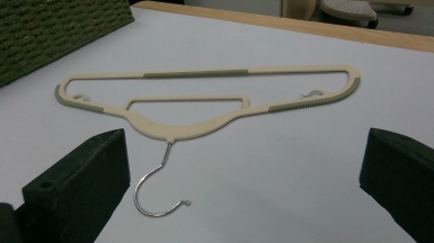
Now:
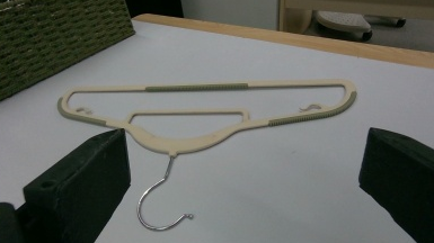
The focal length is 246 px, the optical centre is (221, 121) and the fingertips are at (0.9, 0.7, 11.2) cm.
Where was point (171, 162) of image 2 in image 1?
[169, 148]
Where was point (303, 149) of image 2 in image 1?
[304, 136]
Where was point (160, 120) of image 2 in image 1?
[158, 107]
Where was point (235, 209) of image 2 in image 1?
[232, 197]
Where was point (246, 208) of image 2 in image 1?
[243, 196]
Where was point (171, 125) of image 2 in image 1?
[170, 112]
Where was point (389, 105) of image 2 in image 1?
[394, 90]
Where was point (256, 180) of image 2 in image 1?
[254, 167]
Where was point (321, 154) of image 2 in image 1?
[322, 141]
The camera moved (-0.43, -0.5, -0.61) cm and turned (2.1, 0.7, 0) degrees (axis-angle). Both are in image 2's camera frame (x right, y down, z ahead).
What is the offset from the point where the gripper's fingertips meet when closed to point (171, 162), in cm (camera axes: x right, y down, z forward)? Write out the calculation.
Same point in image 1: (169, 148)
Lens distortion: small
Corrected for the turn = (169, 148) rotated by (-2.1, -0.7, 0) degrees = (166, 157)
Shift in x = 166 - 171 = -5 px, too small to triangulate
Depth by eye ~ 25.2 cm
Right of the camera = (x - centre x) * depth / focal length = (171 - 221) * 25.2 / 246 = -5.1 cm
Down from the camera = (y - centre y) * depth / focal length = (162 - 121) * 25.2 / 246 = 4.2 cm
Offset = (right, down, depth) - fingertips = (-5.1, 4.2, 25.2) - (0.9, 0.7, 11.2) = (-6.0, 3.5, 14.0) cm
Between the fingers? no
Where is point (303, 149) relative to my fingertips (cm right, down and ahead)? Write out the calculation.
Same point in image 1: (304, 136)
Lens distortion: small
Corrected for the turn = (304, 136) rotated by (-2.1, -0.7, 0) degrees = (301, 145)
Shift in y = 145 - 149 = -4 px, too small to triangulate
Depth by eye ~ 24.8 cm
Right of the camera = (x - centre x) * depth / focal length = (303 - 221) * 24.8 / 246 = 8.3 cm
Down from the camera = (y - centre y) * depth / focal length = (149 - 121) * 24.8 / 246 = 2.8 cm
Offset = (right, down, depth) - fingertips = (8.3, 2.8, 24.8) - (0.9, 0.7, 11.2) = (7.4, 2.1, 13.6) cm
Between the fingers? no
